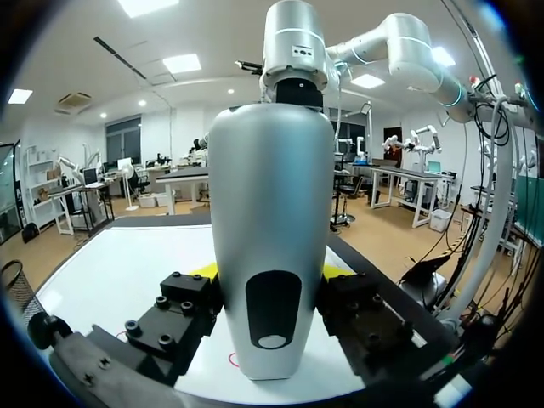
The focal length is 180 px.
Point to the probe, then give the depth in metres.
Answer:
(272, 238), 0.066 metres

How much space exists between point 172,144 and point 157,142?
23.77 inches

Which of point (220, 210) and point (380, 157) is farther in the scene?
point (380, 157)

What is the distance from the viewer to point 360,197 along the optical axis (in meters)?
3.774

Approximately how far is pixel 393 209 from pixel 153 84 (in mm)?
5440

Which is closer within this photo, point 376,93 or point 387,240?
point 387,240

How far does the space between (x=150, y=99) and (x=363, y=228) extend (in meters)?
5.229

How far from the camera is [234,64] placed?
2.535 m

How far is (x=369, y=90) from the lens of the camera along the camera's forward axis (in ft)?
11.061

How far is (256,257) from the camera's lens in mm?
68

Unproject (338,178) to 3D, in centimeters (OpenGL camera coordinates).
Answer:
(84.2, 25.7, -214.8)

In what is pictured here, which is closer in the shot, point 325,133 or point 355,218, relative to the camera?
point 325,133

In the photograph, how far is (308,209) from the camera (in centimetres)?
6.7

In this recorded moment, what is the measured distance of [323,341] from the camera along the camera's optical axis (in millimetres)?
133

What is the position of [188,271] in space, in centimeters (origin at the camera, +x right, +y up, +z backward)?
(-13.3, -11.6, -24.7)

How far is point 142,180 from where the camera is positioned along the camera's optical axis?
403.5 cm

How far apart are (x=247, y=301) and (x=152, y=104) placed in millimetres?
5445

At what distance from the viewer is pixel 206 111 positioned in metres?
4.419
